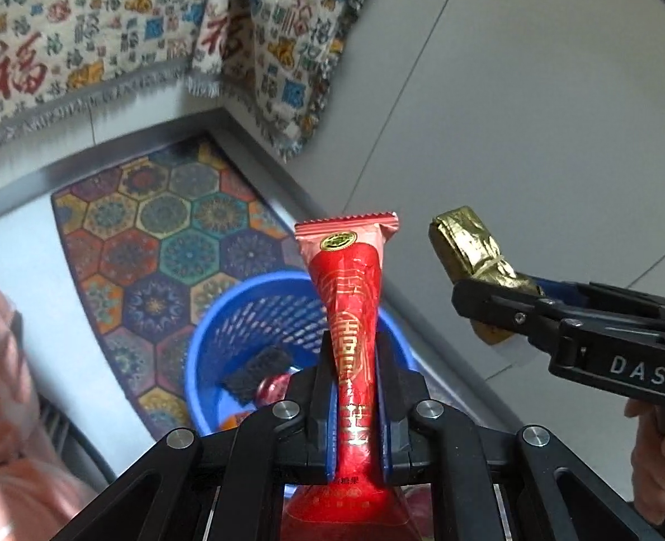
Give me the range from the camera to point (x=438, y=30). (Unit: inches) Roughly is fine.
~14 inches
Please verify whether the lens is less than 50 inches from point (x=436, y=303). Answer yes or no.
Yes
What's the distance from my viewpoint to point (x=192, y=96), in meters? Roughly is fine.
~0.70 meters
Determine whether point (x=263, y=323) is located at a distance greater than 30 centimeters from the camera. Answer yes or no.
Yes
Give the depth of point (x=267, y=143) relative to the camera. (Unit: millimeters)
~697 millimeters
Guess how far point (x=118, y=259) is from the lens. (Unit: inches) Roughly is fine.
~24 inches
